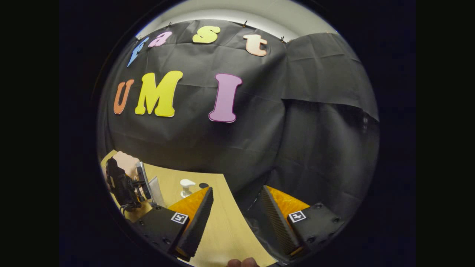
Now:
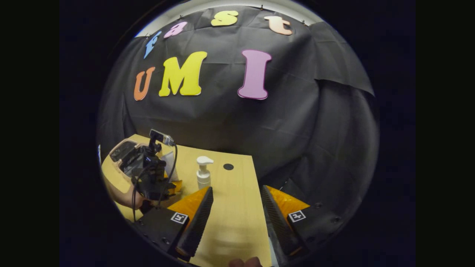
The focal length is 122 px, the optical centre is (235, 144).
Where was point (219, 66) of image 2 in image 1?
[193, 88]
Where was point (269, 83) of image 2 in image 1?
[239, 106]
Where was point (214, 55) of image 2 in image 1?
[190, 76]
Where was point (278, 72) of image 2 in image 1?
[247, 96]
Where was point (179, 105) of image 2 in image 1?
[154, 126]
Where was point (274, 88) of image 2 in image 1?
[243, 111]
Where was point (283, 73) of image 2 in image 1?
[252, 96]
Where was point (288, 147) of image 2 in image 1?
[257, 163]
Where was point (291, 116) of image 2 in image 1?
[258, 136]
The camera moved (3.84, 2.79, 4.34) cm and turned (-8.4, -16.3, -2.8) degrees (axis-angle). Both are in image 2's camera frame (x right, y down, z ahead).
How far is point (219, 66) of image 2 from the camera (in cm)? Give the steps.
In image 1: (193, 88)
Lens distortion: too large to triangulate
Depth ≈ 54.5 cm
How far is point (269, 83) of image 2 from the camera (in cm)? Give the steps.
In image 1: (239, 106)
Lens distortion: too large to triangulate
Depth ≈ 58.5 cm
